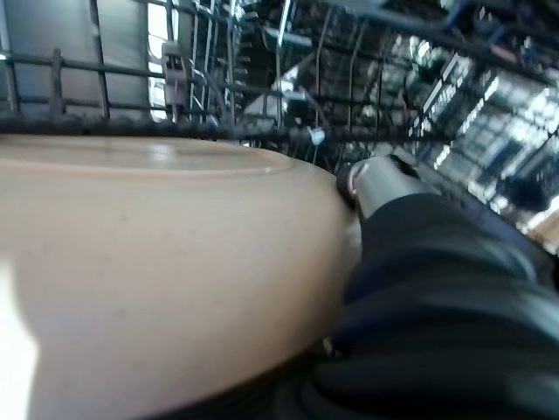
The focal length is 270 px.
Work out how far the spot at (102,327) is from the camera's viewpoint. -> approximately 2.1 inches
